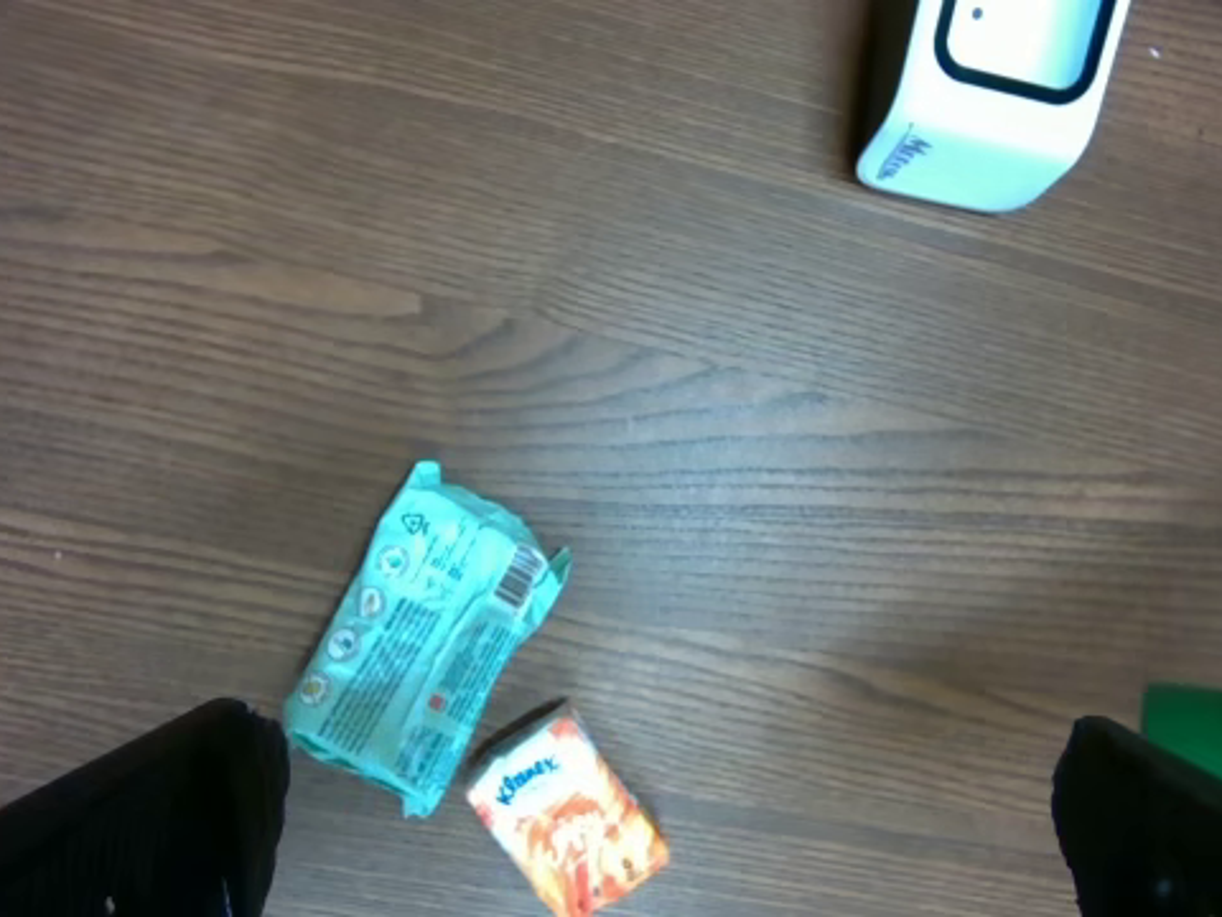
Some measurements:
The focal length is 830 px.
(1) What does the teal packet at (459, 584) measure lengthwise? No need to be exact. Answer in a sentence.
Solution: From one end to the other, the teal packet at (459, 584) is roughly 11 centimeters.
